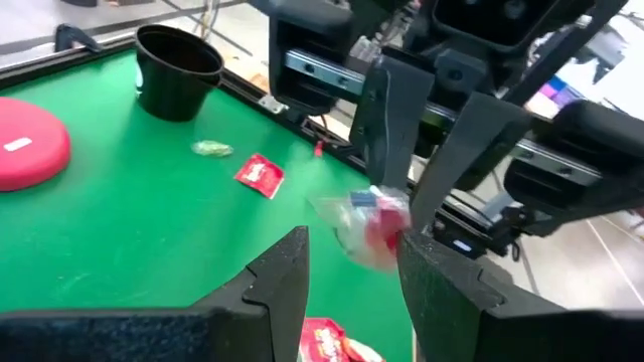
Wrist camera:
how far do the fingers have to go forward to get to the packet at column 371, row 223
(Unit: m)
In the pointing direction, the distance still to close between the jaws and the packet at column 371, row 223 is 0.010 meters.
